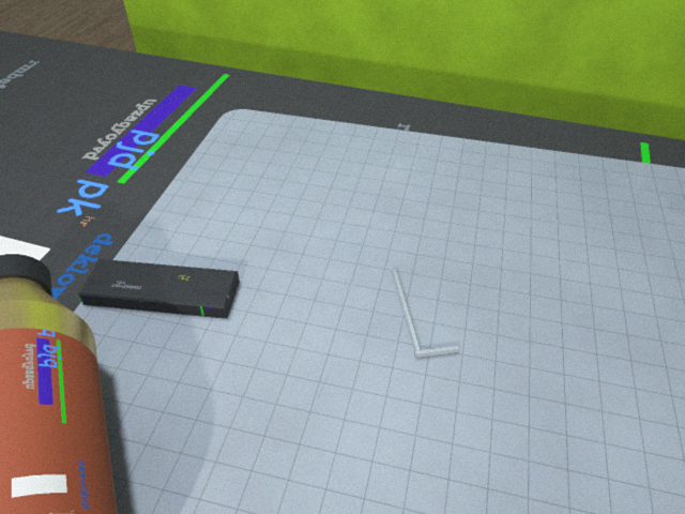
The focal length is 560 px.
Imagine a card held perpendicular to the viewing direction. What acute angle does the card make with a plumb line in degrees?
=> 45°
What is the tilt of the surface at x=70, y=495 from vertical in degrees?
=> 41°
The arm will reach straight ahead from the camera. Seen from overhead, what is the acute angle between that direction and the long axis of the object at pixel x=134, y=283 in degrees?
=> 84°
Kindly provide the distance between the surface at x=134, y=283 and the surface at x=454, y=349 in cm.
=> 16cm
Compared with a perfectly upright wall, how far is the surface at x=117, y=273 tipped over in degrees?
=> 90°
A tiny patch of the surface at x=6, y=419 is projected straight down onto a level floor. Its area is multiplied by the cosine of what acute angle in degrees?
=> 16°
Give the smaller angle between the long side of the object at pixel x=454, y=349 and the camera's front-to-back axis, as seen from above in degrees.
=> 9°
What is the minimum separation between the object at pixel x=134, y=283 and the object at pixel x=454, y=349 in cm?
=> 8cm
